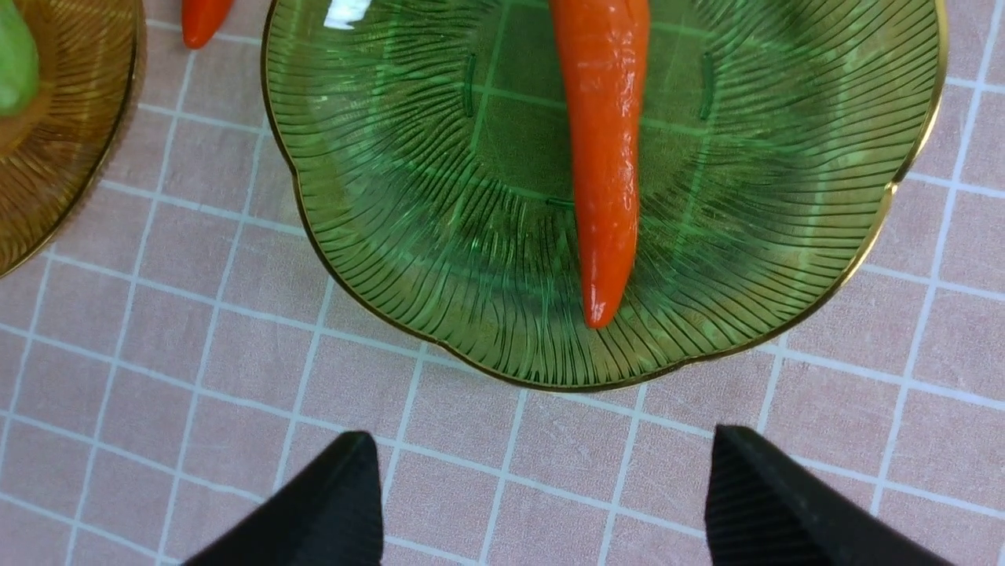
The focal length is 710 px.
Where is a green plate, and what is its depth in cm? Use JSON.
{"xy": [393, 196], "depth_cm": 30.9}
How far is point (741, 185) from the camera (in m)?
0.291
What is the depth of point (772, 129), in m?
0.289
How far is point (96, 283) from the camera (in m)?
0.341
